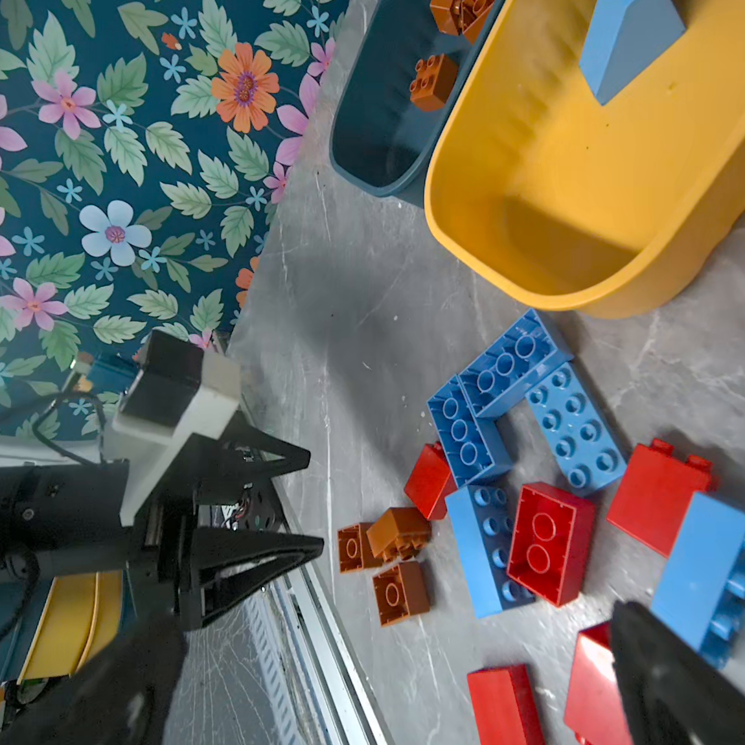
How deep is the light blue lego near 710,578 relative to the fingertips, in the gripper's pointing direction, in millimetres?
Looks like 53 mm.
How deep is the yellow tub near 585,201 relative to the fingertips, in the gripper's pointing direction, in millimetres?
Looks like 213 mm.
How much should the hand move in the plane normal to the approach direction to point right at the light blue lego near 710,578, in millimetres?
Move 121 mm to the right and 47 mm down.
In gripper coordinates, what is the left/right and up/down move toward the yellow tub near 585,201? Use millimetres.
To center the yellow tub near 585,201 on the tool axis, the gripper moves 118 mm to the right and 60 mm up.
